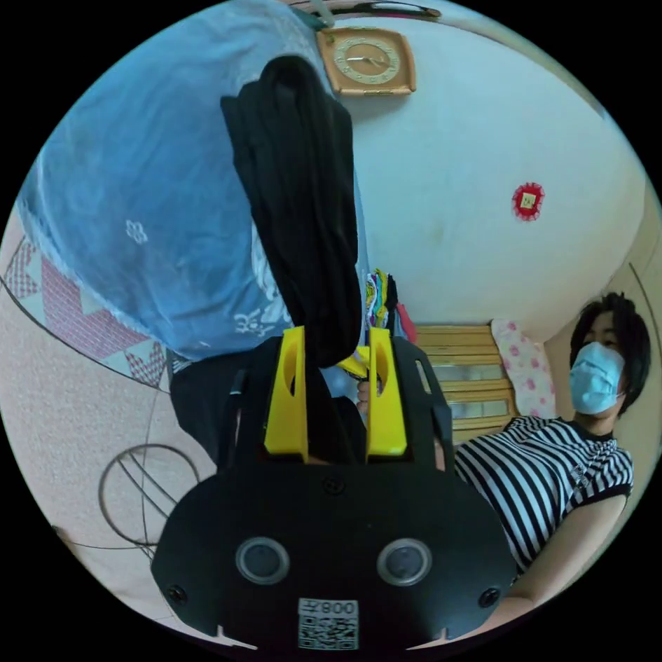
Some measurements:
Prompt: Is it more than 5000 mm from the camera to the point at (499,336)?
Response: no

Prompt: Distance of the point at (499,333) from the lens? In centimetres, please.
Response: 219 cm

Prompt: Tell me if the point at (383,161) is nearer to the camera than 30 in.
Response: no

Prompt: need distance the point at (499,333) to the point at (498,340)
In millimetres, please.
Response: 118 mm

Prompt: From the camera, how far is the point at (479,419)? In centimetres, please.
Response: 183 cm

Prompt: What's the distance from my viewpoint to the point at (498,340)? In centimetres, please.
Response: 216 cm

